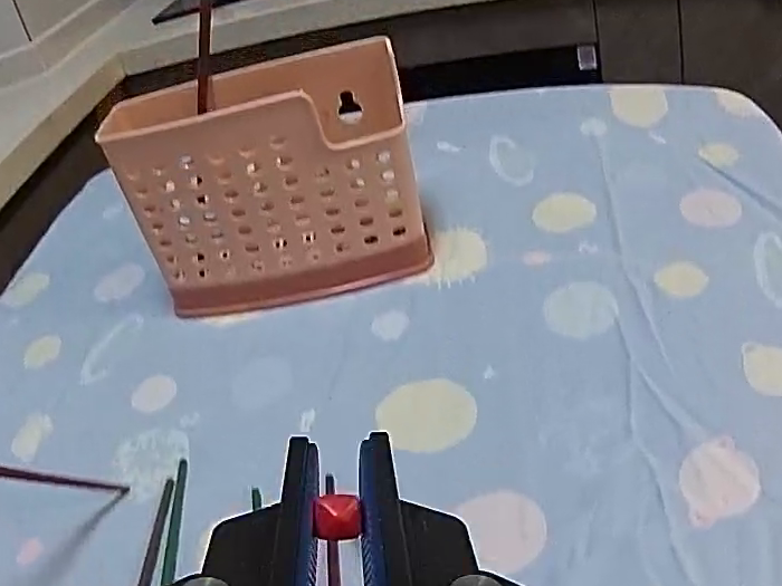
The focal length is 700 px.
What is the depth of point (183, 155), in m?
0.40
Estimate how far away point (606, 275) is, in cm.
41.1
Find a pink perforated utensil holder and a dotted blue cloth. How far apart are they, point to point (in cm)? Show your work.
Pink perforated utensil holder: pixel (284, 197), depth ~ 41.8 cm
Dotted blue cloth: pixel (650, 367), depth ~ 34.6 cm
Gap across the image ~ 22.4 cm
Depth gap = 41.8 - 34.6 = 7.2 cm
Straight-line distance = sqrt(gap across the image**2 + depth gap**2) = sqrt(22.4**2 + 7.2**2) = 23.5 cm
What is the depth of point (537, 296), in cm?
41.1
